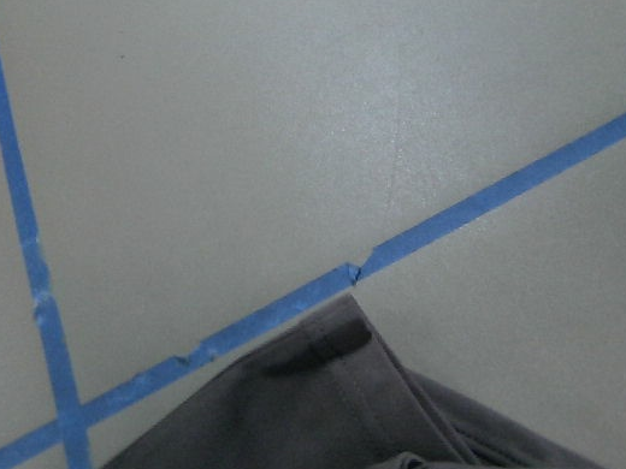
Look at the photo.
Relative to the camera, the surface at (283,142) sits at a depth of 26.9 centimetres.
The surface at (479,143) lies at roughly 24.4 centimetres from the camera.
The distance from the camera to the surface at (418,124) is 25.6 centimetres.
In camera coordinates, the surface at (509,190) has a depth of 22.9 centimetres.
